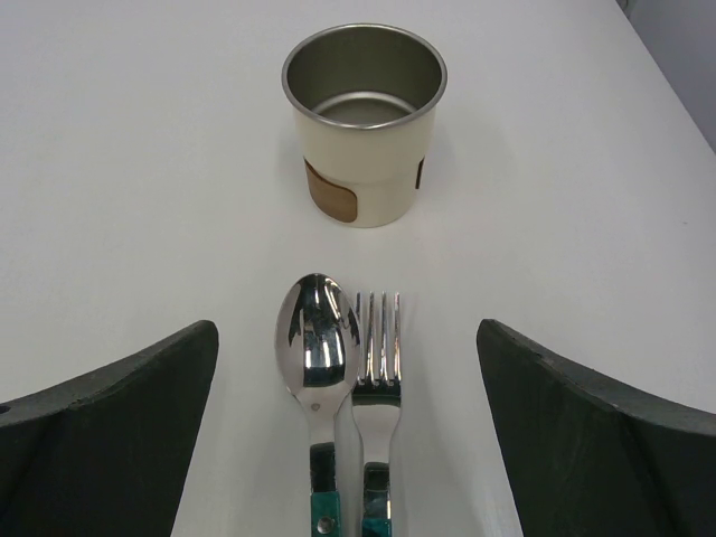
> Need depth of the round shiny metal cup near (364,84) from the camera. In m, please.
about 0.250 metres
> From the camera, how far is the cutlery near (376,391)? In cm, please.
about 21.2 centimetres
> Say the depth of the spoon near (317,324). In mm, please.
about 212 millimetres
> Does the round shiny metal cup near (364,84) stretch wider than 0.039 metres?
yes
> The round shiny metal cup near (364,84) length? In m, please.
about 0.104 metres
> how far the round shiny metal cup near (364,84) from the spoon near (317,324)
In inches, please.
about 5.5 inches
